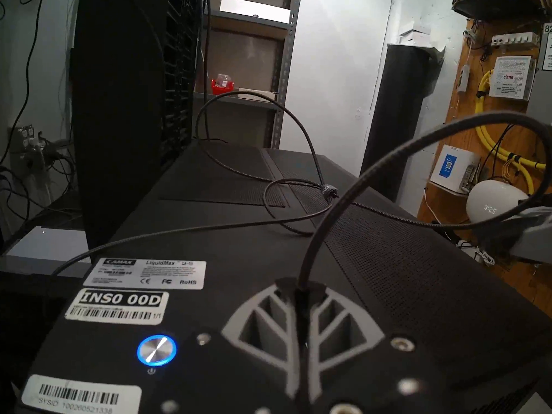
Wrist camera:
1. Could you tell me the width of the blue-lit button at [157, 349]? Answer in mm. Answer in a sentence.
The blue-lit button at [157, 349] is approximately 18 mm in width.
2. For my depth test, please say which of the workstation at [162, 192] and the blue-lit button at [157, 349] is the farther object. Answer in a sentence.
As for the workstation at [162, 192] and the blue-lit button at [157, 349], the farther away is the workstation.
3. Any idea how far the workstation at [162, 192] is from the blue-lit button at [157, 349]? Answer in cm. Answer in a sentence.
A string stretched from the workstation at [162, 192] to the blue-lit button at [157, 349] would measure 21.1 cm.
